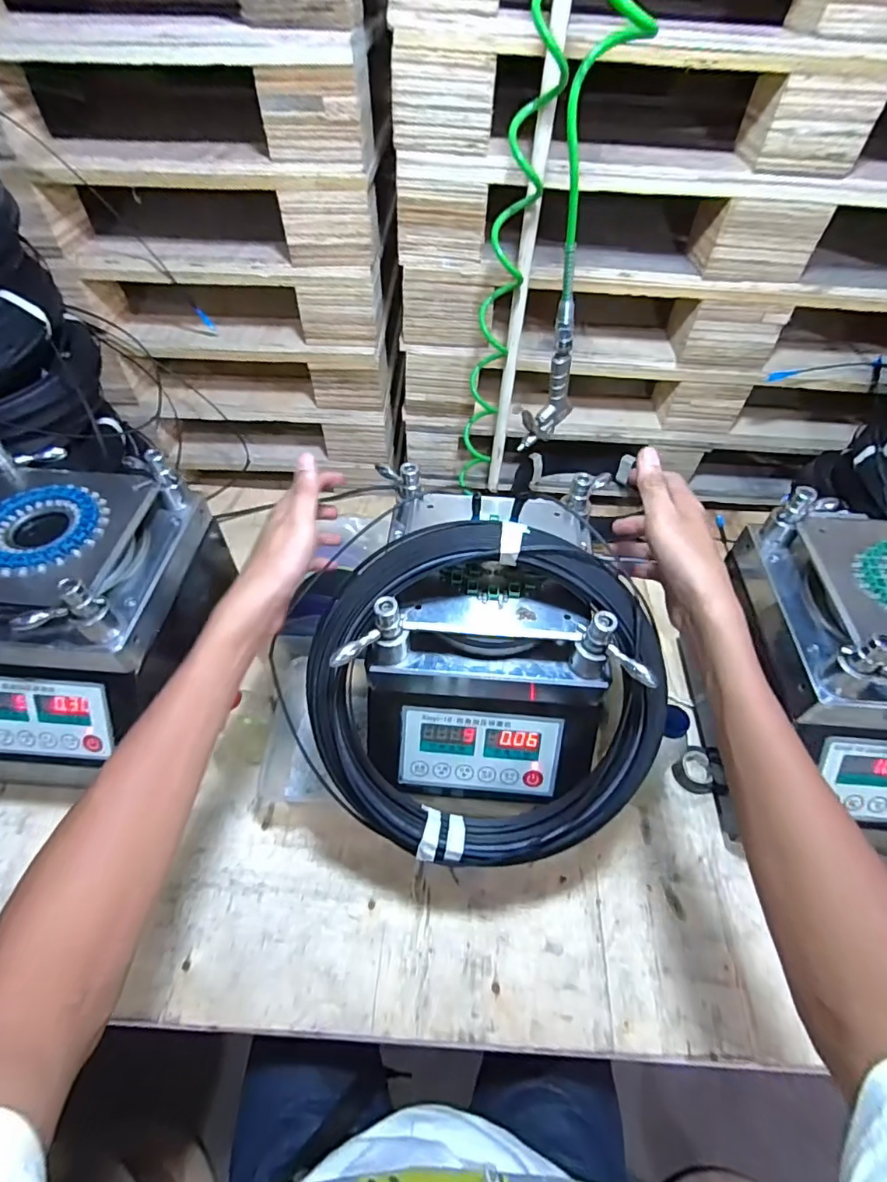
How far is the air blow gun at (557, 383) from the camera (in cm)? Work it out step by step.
Endpoints: (571, 296), (517, 452)
Real size ~ 20.5 cm
Apparent size = sqrt((571 - 517)**2 + (452 - 296)**2) = 165 px
Focal length ~ 520 px
Distance from the camera = focal length * real size / apparent size = 520 * 20.5 / 165 = 64.6 cm
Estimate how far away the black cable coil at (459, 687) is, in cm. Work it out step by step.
Endpoints: (306, 692), (668, 692)
Real size ~ 31.8 cm
Apparent size = 668 - 306 = 362 px
Distance from the camera = focal length * real size / apparent size = 520 * 31.8 / 362 = 45.7 cm
